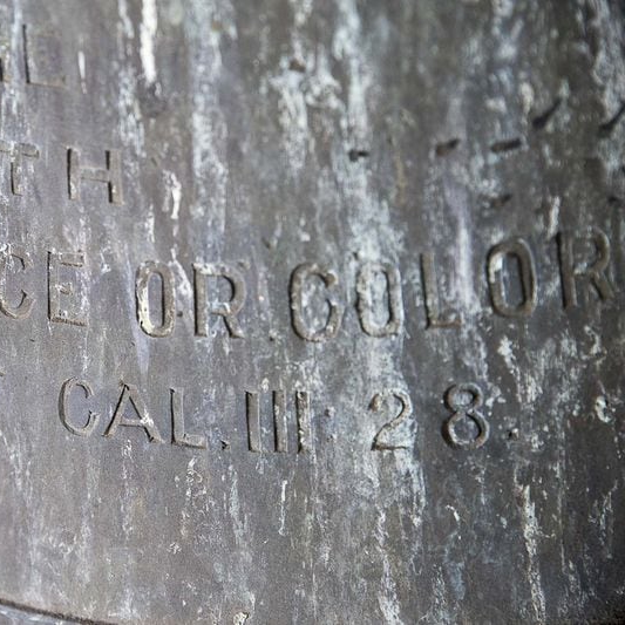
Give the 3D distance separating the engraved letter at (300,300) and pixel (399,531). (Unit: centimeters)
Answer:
8.9 cm
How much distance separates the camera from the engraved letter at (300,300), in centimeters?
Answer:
63.4 cm
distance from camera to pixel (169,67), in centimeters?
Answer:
62.0 cm
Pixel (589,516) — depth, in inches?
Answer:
25.8 in
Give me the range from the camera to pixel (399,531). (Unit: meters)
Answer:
0.659 m
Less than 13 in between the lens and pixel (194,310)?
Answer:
no
